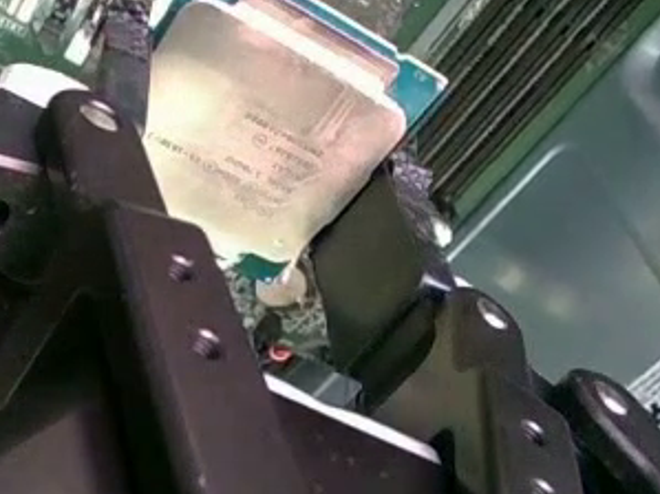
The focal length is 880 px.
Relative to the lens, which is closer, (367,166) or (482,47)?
(367,166)

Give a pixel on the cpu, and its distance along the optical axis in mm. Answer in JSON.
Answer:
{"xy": [288, 98], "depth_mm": 140}

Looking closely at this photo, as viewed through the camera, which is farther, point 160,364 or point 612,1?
point 612,1

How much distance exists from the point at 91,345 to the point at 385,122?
76 millimetres

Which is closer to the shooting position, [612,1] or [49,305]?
[49,305]

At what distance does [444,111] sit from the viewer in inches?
11.56

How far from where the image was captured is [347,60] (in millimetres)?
143

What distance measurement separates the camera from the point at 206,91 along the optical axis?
13.8 centimetres

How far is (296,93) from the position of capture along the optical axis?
5.50 inches

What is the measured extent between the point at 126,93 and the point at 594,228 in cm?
18.3

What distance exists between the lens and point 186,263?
85mm

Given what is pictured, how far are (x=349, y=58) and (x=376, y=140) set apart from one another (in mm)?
14

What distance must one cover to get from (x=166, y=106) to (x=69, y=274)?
0.189 ft

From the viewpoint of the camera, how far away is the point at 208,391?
2.84 inches

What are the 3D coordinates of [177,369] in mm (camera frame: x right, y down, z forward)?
(-13, 10, 72)

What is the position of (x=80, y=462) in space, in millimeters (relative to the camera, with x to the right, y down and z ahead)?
(-19, 17, 67)

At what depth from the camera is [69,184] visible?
9.3 cm

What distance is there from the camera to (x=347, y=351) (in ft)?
0.461
